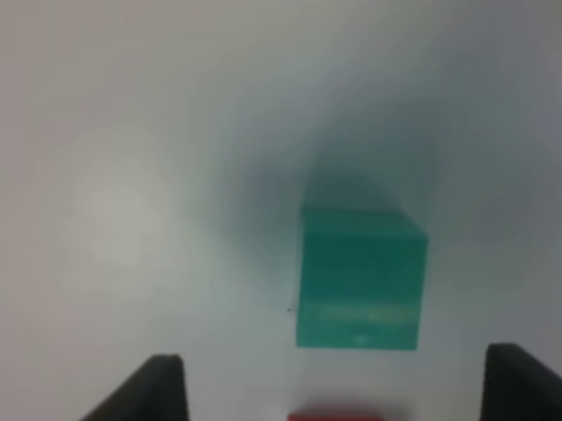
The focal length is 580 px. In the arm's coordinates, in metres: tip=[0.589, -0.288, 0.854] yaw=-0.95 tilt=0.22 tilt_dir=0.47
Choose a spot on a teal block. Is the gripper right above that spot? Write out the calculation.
Teal block: at (363, 263)
Where the gripper would land: (311, 288)
Gap right in the image ≈ 0.017 m
Gap up in the image ≈ 0.008 m
Image right, in the arm's axes = (cos(yaw), sin(yaw)) = (cos(-0.95), sin(-0.95)) = (0.582, -0.813)
Image up, in the arm's axes = (-sin(yaw), cos(yaw)) = (0.813, 0.582)
Move = gap right · image right + gap up · image up = 0.017 · (0.582, -0.813) + 0.008 · (0.813, 0.582) = (0.016, -0.009) m
Target = tip + move = (0.589, -0.288) + (0.016, -0.009) = (0.605, -0.297) m
Length of the move = √(0.016² + (-0.009)²) = 0.018 m
Lined up (within 0.02 m)? 0.018 < 0.02, so yes
